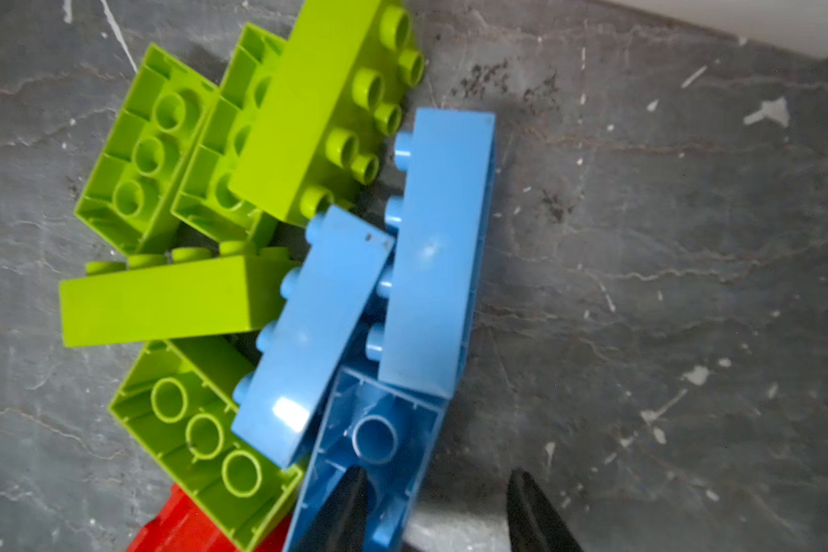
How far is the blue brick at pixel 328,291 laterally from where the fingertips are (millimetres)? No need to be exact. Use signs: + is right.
-28

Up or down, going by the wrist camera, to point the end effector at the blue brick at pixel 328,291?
up

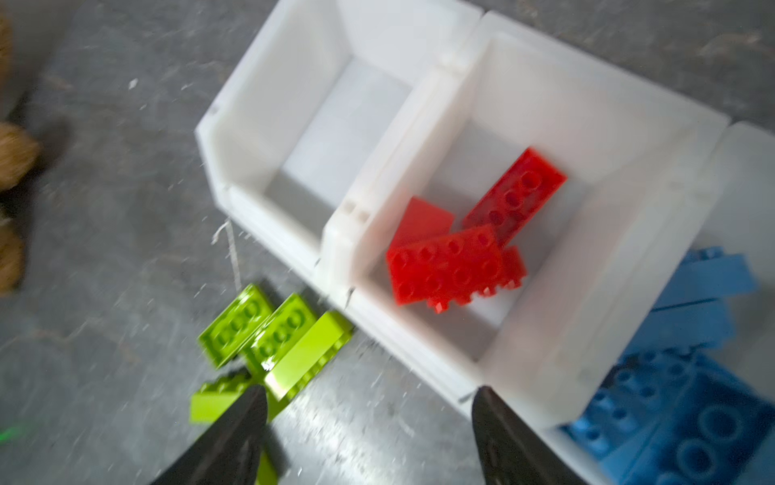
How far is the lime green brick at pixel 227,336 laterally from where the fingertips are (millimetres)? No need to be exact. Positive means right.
-119

